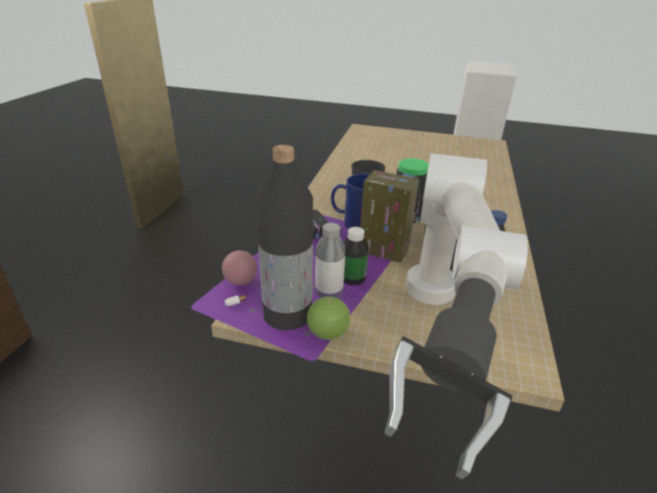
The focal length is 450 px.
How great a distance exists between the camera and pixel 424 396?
5.784 feet

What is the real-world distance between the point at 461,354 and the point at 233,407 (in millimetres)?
1447

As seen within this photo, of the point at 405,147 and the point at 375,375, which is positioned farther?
the point at 375,375

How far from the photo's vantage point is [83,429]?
1599 millimetres

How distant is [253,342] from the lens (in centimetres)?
77.4

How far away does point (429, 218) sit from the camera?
76.1 centimetres

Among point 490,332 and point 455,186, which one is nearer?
point 490,332

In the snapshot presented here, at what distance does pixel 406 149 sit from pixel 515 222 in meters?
0.53

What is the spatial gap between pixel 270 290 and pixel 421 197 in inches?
19.44

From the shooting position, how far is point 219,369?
184.8cm

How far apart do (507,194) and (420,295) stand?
58.3 centimetres

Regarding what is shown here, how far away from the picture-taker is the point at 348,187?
1.01 metres

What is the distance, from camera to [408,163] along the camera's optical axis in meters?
1.05

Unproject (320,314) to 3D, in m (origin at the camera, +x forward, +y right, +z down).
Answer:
(0.720, -0.013, 0.109)

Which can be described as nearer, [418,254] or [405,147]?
[418,254]

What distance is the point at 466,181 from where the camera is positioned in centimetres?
62.0

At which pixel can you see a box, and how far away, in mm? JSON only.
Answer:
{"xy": [388, 214], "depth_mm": 905}

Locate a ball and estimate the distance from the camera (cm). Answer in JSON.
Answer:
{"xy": [239, 268], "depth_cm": 83.1}

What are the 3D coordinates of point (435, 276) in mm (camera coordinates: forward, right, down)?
(825, 198, 55)

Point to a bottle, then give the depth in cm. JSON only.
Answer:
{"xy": [356, 257], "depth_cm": 84.6}
